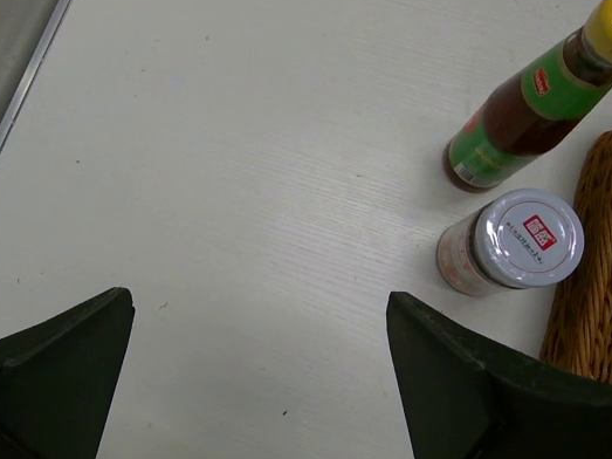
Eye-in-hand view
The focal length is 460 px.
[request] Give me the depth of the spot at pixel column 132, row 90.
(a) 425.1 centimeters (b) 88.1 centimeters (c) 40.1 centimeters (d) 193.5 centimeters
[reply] c
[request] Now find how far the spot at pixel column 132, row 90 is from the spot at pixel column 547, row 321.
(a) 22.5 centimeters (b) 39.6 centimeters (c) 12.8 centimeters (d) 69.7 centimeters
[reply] b
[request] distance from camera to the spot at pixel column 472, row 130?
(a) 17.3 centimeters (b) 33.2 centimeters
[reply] b
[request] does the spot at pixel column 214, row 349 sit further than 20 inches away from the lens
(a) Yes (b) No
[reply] b
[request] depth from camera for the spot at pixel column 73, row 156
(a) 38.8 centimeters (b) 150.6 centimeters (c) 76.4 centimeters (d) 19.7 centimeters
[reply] a
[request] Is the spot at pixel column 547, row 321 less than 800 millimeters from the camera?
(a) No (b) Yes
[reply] b
